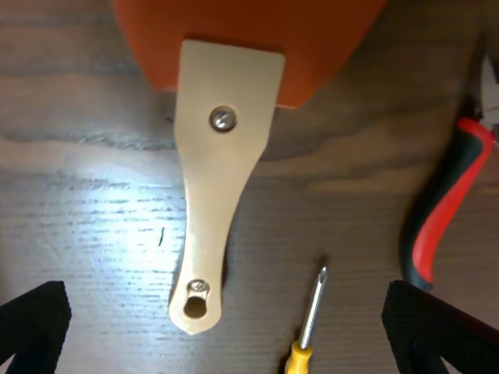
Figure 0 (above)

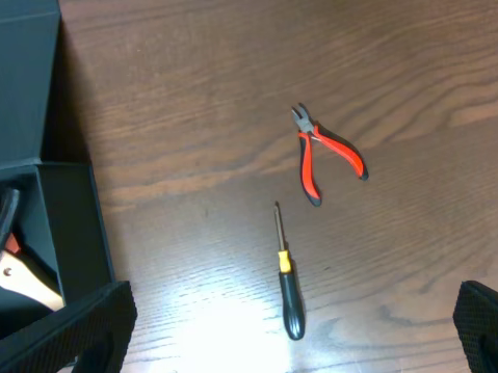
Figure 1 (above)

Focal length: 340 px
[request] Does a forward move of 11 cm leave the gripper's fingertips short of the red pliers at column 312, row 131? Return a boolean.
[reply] True
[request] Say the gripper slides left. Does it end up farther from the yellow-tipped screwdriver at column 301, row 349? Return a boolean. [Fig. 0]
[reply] True
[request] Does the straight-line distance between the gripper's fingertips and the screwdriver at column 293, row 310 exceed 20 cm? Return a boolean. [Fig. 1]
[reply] True
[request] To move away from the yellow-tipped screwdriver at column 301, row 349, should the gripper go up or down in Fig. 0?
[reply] Up
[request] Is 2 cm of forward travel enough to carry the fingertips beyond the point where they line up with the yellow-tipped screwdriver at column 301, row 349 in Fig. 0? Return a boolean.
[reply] False
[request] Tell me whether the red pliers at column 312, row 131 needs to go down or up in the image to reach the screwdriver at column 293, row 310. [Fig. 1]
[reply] Down
